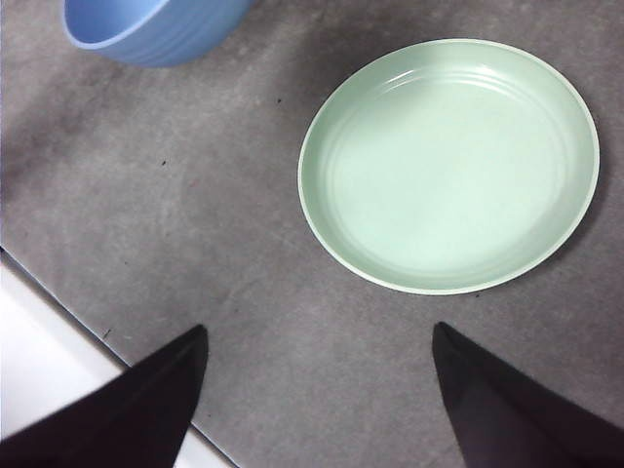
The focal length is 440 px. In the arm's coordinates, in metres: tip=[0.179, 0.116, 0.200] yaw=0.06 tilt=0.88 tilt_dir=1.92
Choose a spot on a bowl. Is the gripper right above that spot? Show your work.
Bowl: at (146, 29)
Spot straight below the gripper: (412, 401)
Gap right in the image ≈ -0.103 m
Gap up in the image ≈ 0.173 m
Image right, in the arm's axes = (cos(yaw), sin(yaw)) = (cos(0.06), sin(0.06)) = (0.998, 0.060)
Image up, in the arm's axes = (-sin(yaw), cos(yaw)) = (-0.060, 0.998)
Move = gap right × image right + gap up × image up = -0.103 × (0.998, 0.060) + 0.173 × (-0.060, 0.998) = (-0.113, 0.166) m
New position = tip + move = (0.179, 0.116) + (-0.113, 0.166) = (0.066, 0.282) m
Length of the move = √((-0.113)² + 0.166²) = 0.201 m
Lined up (within 0.02 m)? 0.201 ≥ 0.02, so no
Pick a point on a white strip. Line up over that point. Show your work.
White strip: at (59, 390)
Spot straight below the gripper: (412, 401)
Gap right in the image ≈ -0.274 m
Gap up in the image ≈ 0.013 m
Image right, in the arm's axes = (cos(yaw), sin(yaw)) = (cos(0.06), sin(0.06)) = (0.998, 0.060)
Image up, in the arm's axes = (-sin(yaw), cos(yaw)) = (-0.060, 0.998)
Move = gap right × image right + gap up × image up = -0.274 × (0.998, 0.060) + 0.013 × (-0.060, 0.998) = (-0.274, -0.003) m
New position = tip + move = (0.179, 0.116) + (-0.274, -0.003) = (-0.095, 0.113) m
Length of the move = √((-0.274)² + (-0.003)²) = 0.274 m
Lined up before moving (within 0.02 m)? 0.274 ≥ 0.02, so no
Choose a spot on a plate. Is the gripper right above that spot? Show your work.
Plate: at (448, 166)
Spot straight below the gripper: (412, 401)
Gap right in the image ≈ 0.042 m
Gap up in the image ≈ 0.162 m
Image right, in the arm's axes = (cos(yaw), sin(yaw)) = (cos(0.06), sin(0.06)) = (0.998, 0.060)
Image up, in the arm's axes = (-sin(yaw), cos(yaw)) = (-0.060, 0.998)
Move = gap right × image right + gap up × image up = 0.042 × (0.998, 0.060) + 0.162 × (-0.060, 0.998) = (0.032, 0.164) m
New position = tip + move = (0.179, 0.116) + (0.032, 0.164) = (0.211, 0.280) m
Length of the move = √(0.032² + 0.164²) = 0.167 m
Lined up (within 0.02 m)? 0.167 ≥ 0.02, so no
